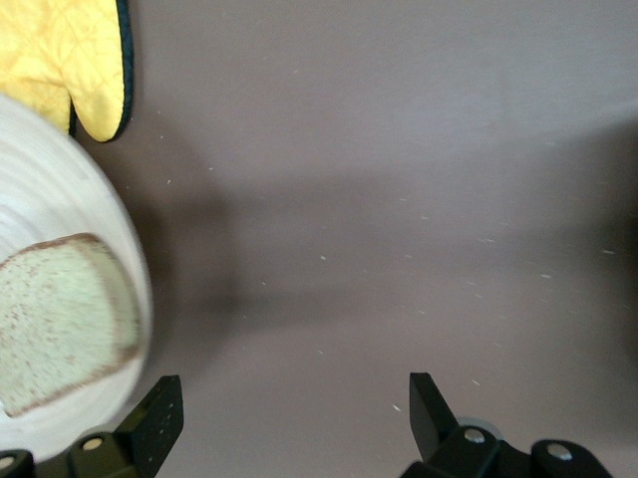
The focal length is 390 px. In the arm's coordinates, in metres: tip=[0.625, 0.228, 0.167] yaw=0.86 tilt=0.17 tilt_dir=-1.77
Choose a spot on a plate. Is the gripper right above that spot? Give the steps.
Plate: pixel (56, 194)
Where the gripper would land: (335, 271)
Offset right in the picture ≈ -0.221 m
Offset up in the picture ≈ 0.070 m
Picture right, in the arm's axes = (cos(yaw), sin(yaw)) = (cos(0.86), sin(0.86)) = (0.652, 0.758)
Picture up, in the arm's axes = (-sin(yaw), cos(yaw)) = (-0.758, 0.652)
Move = offset right × picture right + offset up × picture up = -0.221 × (0.652, 0.758) + 0.070 × (-0.758, 0.652) = (-0.197, -0.122) m
New position = tip + move = (0.625, 0.228) + (-0.197, -0.122) = (0.428, 0.106) m
Distance to move = √((-0.197)² + (-0.122)²) = 0.232 m
Lined up (within 0.02 m)? 0.232 ≥ 0.02, so no
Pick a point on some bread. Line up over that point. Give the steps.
Bread: pixel (70, 313)
Where the gripper would land: (335, 271)
Offset right in the picture ≈ -0.190 m
Offset up in the picture ≈ -0.016 m
Picture right, in the arm's axes = (cos(yaw), sin(yaw)) = (cos(0.86), sin(0.86)) = (0.652, 0.758)
Picture up, in the arm's axes = (-sin(yaw), cos(yaw)) = (-0.758, 0.652)
Move = offset right × picture right + offset up × picture up = -0.190 × (0.652, 0.758) + (-0.016) × (-0.758, 0.652) = (-0.112, -0.154) m
New position = tip + move = (0.625, 0.228) + (-0.112, -0.154) = (0.513, 0.074) m
Distance to move = √((-0.112)² + (-0.154)²) = 0.190 m
Lined up already (within 0.02 m)? 0.190 ≥ 0.02, so no
